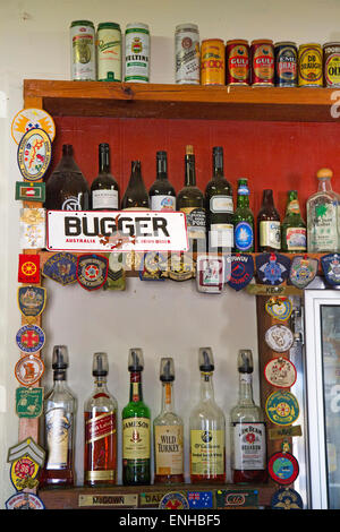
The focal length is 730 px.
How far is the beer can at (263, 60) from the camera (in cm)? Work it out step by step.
Edges: (262, 39), (263, 86)
True span: about 14.4 cm
Span in pixels = sqrt((263 - 262)^2 + (86 - 39)^2) = 47 px
Depth = focal length * true span / span in pixels = 730 * 14.4 / 47 = 223.7 cm
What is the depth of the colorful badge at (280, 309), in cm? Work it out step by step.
Edges: (265, 308), (292, 308)
True span: about 8.0 cm
Span in pixels = 292 - 265 = 27 px
Depth = focal length * true span / span in pixels = 730 * 8.0 / 27 = 216.3 cm
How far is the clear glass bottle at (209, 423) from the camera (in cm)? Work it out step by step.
Edges: (208, 347), (207, 483)
True span: about 38.8 cm
Span in pixels = sqrt((208 - 207)^2 + (483 - 347)^2) = 136 px
Depth = focal length * true span / span in pixels = 730 * 38.8 / 136 = 208.3 cm
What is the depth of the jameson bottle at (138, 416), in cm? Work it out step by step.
Edges: (136, 347), (136, 485)
True span: about 38.9 cm
Span in pixels = 485 - 347 = 138 px
Depth = focal length * true span / span in pixels = 730 * 38.9 / 138 = 205.8 cm
